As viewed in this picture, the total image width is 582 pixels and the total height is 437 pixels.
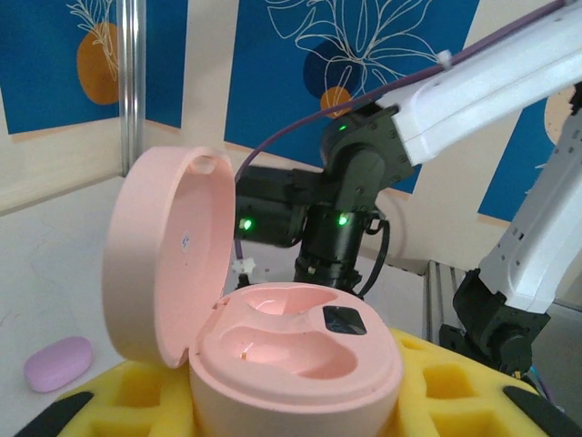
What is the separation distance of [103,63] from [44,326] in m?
0.560

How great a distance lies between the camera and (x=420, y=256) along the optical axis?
744 mm

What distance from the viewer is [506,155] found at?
2.051ft

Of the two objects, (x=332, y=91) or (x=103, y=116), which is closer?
(x=332, y=91)

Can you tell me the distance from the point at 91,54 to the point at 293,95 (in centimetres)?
40.8

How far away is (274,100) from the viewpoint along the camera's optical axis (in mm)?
728

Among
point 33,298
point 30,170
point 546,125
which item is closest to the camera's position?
point 33,298

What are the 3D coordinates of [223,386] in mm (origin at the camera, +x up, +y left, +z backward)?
(-29, 12, -62)

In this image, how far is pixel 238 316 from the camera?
0.267 ft

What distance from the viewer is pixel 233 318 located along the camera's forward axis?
81mm

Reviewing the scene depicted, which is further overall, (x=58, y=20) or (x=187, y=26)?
(x=187, y=26)

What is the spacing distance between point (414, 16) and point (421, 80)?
0.393 metres

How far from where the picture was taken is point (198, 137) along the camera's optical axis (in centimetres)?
81.5

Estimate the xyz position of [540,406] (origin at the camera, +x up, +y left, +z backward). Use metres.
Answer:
(-0.033, -0.043, -0.061)

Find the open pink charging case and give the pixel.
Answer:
(299, 364)

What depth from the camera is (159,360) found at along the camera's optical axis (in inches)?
2.60

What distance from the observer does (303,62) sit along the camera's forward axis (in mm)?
683

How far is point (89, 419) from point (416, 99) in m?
0.283
